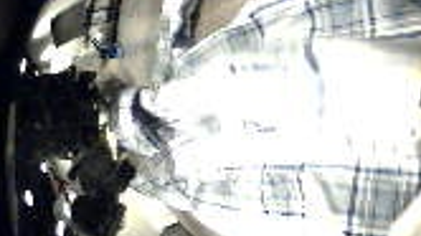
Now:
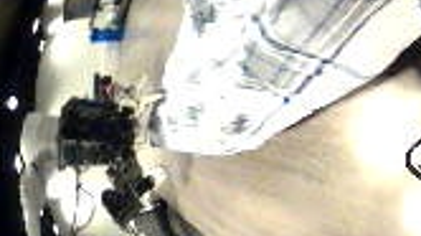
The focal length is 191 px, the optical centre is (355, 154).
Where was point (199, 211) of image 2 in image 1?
out of view
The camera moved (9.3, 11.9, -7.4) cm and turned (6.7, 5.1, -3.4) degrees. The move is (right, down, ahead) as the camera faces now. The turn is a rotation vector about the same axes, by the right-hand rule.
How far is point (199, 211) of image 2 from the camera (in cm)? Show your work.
Same point in image 1: out of view, so can't triangulate
Depth by eye ≈ 33.3 cm
